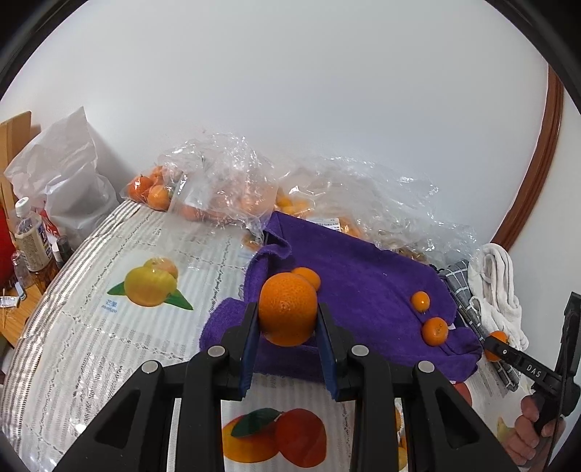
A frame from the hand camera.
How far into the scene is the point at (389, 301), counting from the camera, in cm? 29.2 centimetres
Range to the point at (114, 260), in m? 0.187 metres
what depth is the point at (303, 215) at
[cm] 33.2 centimetres
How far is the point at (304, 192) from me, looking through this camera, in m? 0.333 metres
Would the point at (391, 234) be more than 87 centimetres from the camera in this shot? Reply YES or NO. NO
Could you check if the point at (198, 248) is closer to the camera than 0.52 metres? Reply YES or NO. YES
